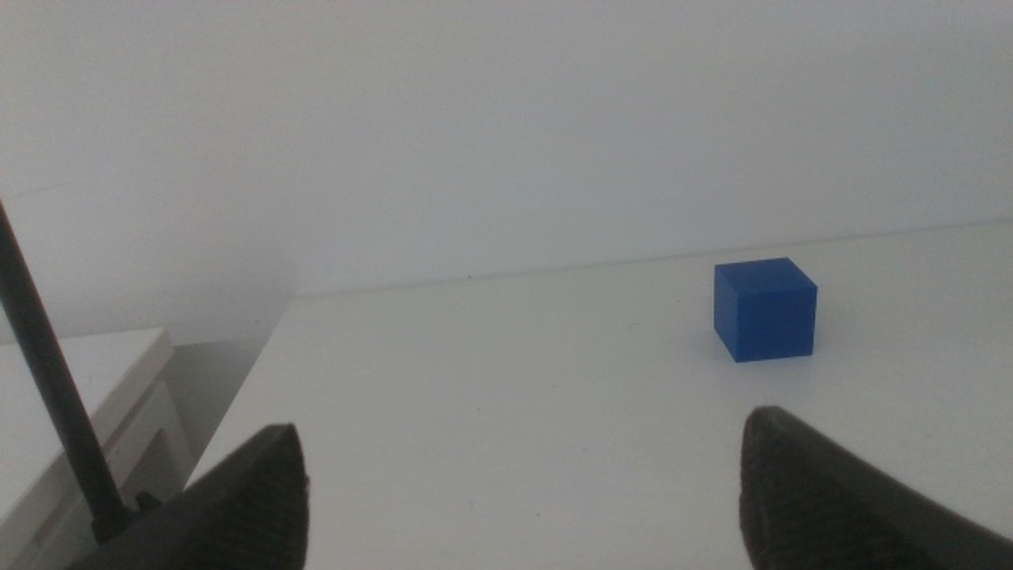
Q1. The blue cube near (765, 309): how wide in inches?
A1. 2.6 in

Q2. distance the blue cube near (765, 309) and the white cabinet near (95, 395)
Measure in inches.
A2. 18.6 in

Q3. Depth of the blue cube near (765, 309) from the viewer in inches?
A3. 18.2 in

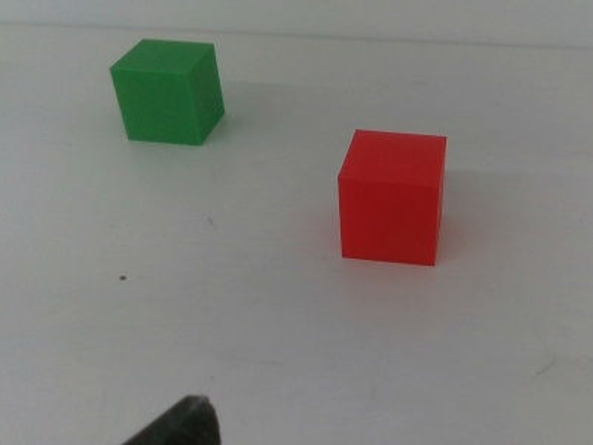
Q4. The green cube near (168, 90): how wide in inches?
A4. 2.7 in

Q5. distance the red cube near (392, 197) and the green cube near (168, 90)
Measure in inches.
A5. 7.4 in

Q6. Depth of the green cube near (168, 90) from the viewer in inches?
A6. 16.7 in

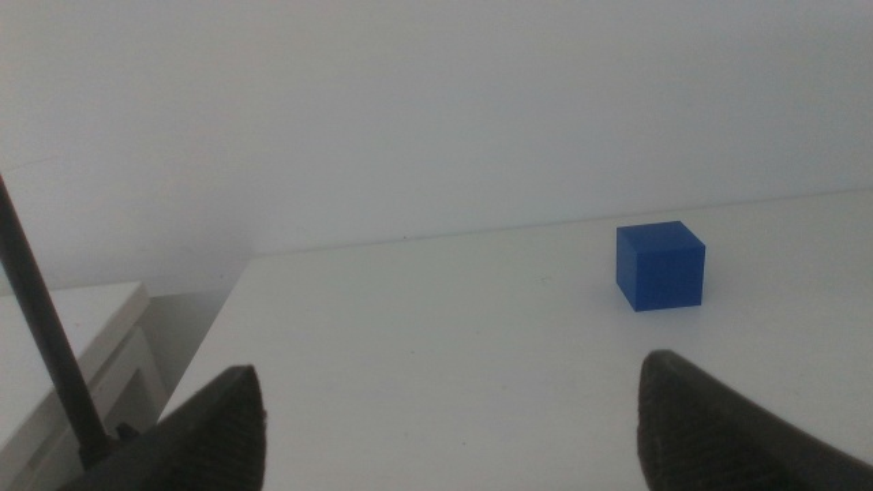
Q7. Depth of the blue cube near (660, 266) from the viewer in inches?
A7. 18.2 in

